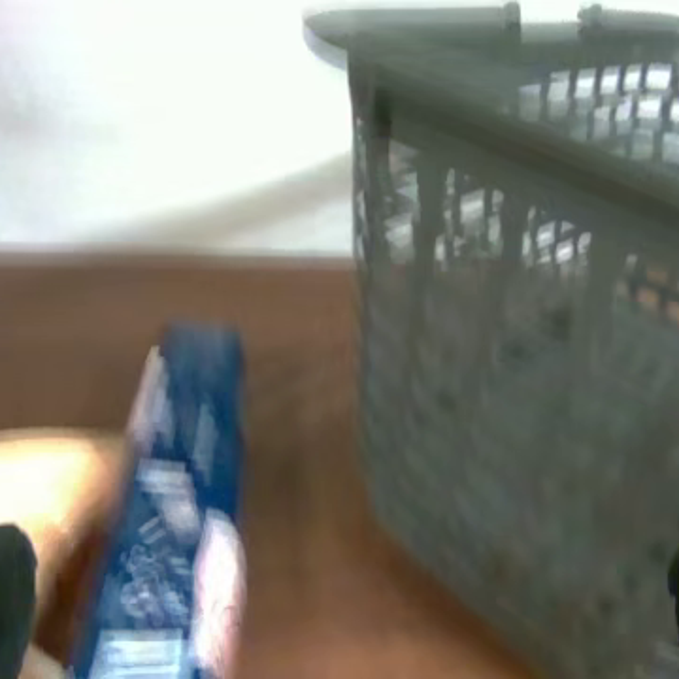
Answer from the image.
1. If I draw an arrow from the blue packet located at (168,604) to the gripper, does it point left or right?
A. left B. right
B. right
2. Someone sharing the camera's viewpoint is told to glance toward the basket located at (666,198). With 12 o'clock straight ahead, should they glance nearer 9 o'clock or 3 o'clock?
A. 3 o'clock B. 9 o'clock
A. 3 o'clock
